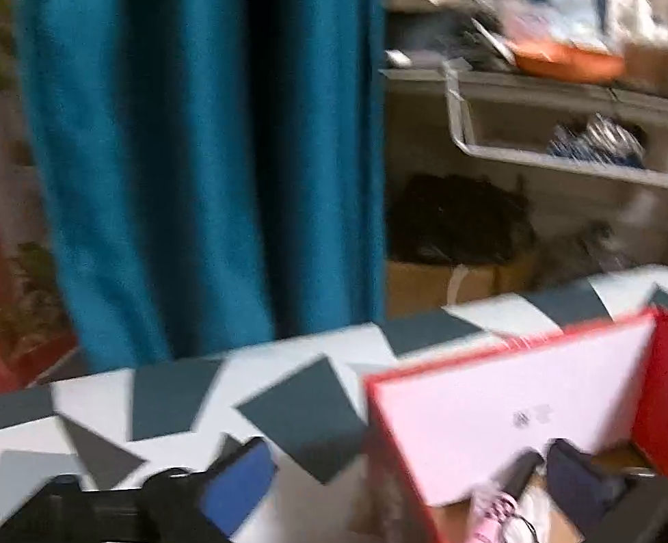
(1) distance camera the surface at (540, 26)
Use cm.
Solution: 75.7 centimetres
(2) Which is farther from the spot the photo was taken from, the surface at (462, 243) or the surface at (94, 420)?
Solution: The surface at (462, 243)
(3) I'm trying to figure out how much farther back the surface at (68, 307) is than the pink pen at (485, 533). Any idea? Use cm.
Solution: 21.7 centimetres
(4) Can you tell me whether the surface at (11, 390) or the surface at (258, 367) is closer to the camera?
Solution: The surface at (258, 367)
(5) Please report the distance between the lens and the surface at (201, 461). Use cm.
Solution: 39.0 centimetres
